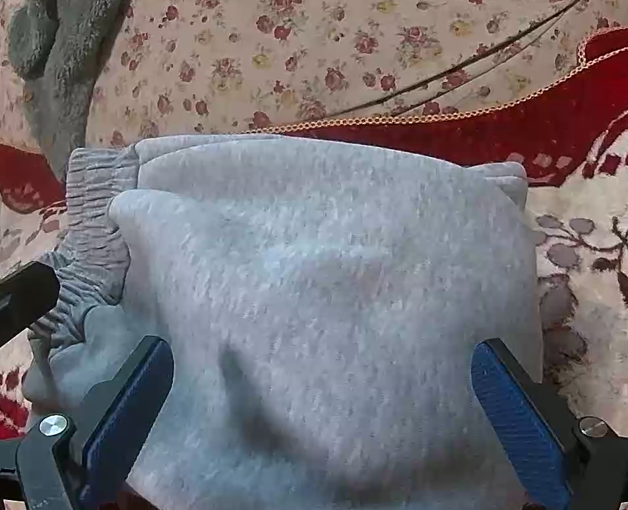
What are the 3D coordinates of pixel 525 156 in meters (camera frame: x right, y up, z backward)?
(0.229, 0.105, -0.389)

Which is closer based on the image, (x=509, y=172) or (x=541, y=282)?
(x=509, y=172)

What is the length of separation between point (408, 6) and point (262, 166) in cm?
37.6

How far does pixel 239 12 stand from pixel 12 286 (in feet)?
1.653

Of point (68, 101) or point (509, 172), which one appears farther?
point (68, 101)

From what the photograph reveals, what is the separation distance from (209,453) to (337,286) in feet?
0.263

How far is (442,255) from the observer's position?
0.167 metres

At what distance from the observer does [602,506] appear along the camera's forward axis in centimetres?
4.7

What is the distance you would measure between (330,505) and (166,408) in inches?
2.85

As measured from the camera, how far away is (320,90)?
1.580ft

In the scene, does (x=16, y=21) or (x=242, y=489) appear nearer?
(x=242, y=489)

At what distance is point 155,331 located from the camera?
173 millimetres

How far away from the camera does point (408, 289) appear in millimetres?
162

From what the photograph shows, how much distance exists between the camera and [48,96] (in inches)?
22.67

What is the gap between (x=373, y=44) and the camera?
44.6 cm

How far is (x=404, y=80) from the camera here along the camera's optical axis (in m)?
0.449

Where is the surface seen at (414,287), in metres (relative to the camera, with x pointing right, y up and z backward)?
(0.041, -0.013, -0.162)
